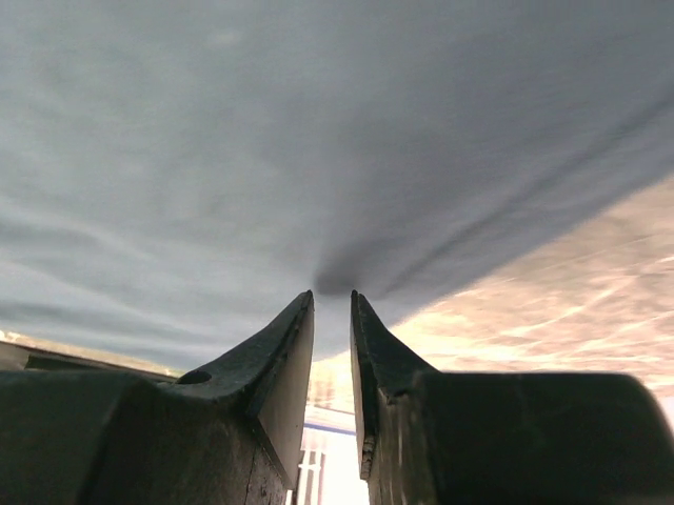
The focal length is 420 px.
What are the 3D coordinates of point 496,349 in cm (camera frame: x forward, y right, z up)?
(20.8, 7.6, -5.0)

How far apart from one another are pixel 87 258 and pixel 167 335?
0.265ft

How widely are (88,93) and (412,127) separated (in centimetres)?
7.2

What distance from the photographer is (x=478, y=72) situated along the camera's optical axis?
0.261 feet

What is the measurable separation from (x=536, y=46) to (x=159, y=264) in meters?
0.140

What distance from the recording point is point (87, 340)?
0.797 ft

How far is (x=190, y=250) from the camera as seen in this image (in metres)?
0.146

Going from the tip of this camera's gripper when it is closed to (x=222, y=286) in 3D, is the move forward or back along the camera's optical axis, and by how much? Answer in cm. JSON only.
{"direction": "forward", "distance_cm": 1.9}

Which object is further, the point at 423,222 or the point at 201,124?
the point at 423,222

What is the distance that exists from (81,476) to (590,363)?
0.240 m

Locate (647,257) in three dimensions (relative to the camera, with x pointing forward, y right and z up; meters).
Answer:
(0.128, 0.094, -0.002)

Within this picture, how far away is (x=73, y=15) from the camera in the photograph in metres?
0.076

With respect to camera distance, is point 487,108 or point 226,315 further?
point 226,315

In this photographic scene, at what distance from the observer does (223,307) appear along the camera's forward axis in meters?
0.187

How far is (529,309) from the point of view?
0.165 meters

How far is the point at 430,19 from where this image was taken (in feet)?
0.236

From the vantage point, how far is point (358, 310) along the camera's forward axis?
12.2cm

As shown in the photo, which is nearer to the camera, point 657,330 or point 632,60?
point 632,60

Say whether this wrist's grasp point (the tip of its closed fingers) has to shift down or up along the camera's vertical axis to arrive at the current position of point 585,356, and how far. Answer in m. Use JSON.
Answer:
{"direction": "down", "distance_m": 0.035}

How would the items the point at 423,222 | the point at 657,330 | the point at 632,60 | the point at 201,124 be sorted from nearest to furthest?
1. the point at 632,60
2. the point at 201,124
3. the point at 423,222
4. the point at 657,330

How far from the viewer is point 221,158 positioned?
0.345ft

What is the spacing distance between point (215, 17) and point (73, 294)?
16.2 cm

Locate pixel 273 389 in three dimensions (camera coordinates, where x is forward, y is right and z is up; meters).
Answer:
(0.073, -0.013, -0.025)

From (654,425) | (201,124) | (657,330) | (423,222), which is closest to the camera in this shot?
(654,425)

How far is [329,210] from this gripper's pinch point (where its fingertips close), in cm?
4.1

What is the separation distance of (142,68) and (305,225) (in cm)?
6.0

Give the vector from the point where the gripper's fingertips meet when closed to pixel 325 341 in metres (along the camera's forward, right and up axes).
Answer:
(0.063, -0.005, -0.028)
